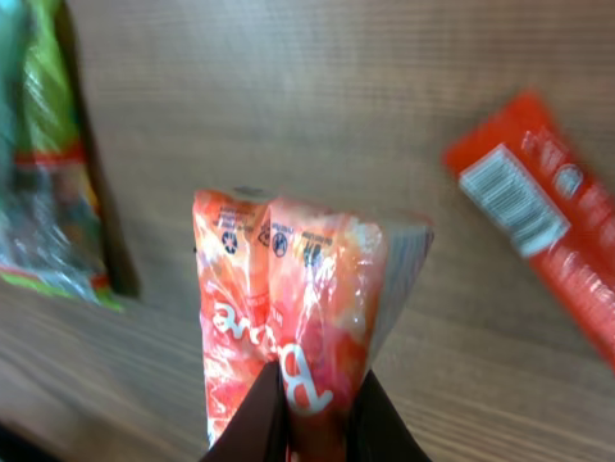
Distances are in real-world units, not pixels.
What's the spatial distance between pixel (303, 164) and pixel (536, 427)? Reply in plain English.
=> The vector from pixel (303, 164) to pixel (536, 427) has a length of 15cm.
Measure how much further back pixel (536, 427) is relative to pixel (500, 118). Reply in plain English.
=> Subtracting the depth of pixel (500, 118) from that of pixel (536, 427) gives 3cm.
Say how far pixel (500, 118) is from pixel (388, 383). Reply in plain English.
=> Pixel (388, 383) lies at a distance from pixel (500, 118) of about 13cm.
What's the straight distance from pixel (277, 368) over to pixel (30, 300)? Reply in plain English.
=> The straight-line distance between pixel (277, 368) and pixel (30, 300) is 33cm.
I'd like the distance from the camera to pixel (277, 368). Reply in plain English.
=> The depth of pixel (277, 368) is 9cm.
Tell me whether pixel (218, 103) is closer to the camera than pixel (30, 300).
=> yes
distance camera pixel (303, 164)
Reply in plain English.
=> The camera sees pixel (303, 164) at a depth of 18cm.
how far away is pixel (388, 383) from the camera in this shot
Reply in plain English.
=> Along the camera's viewing axis, pixel (388, 383) is 20cm out.
